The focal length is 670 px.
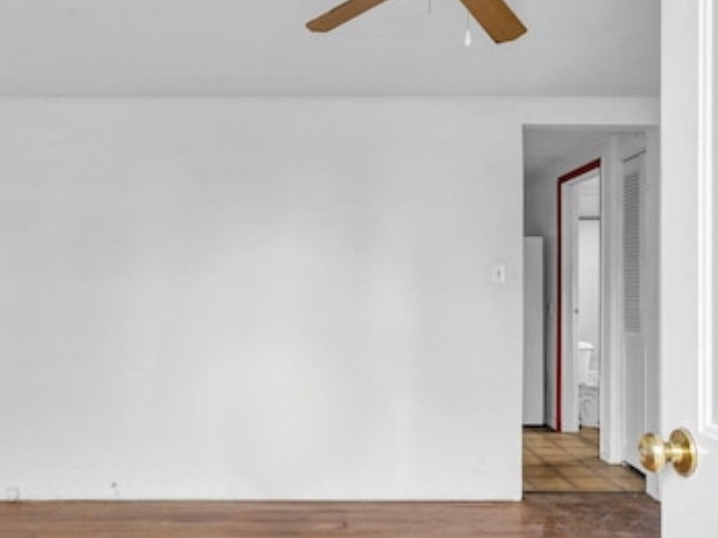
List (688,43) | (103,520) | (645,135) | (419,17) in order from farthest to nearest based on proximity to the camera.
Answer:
(645,135)
(103,520)
(419,17)
(688,43)

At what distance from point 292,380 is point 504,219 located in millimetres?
1552

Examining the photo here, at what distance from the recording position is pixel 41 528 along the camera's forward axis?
11.2ft

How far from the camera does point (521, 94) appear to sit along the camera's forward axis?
390 centimetres

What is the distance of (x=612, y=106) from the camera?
3999 millimetres

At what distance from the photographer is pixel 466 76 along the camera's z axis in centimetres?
353

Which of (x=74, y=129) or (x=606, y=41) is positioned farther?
(x=74, y=129)

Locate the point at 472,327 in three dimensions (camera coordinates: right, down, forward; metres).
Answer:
(0.66, 0.34, 3.91)

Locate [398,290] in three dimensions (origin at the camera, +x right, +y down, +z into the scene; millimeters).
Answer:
(231, 127, 3914)

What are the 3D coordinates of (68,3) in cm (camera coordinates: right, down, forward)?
(-113, -103, 262)

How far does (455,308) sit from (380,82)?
1.35 m

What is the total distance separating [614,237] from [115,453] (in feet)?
11.7

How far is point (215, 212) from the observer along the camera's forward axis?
12.9 ft

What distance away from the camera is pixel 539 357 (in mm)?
6148

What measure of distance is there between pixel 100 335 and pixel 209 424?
82 cm

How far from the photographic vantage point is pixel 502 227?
3.92 m

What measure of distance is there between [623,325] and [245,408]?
264 centimetres

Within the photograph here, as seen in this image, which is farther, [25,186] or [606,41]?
[25,186]

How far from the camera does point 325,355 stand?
3899mm

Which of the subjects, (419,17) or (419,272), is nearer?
(419,17)

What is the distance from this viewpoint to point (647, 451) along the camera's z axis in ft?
3.12

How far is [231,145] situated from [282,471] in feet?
6.34

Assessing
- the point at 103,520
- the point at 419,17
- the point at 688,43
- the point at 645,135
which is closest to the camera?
the point at 688,43
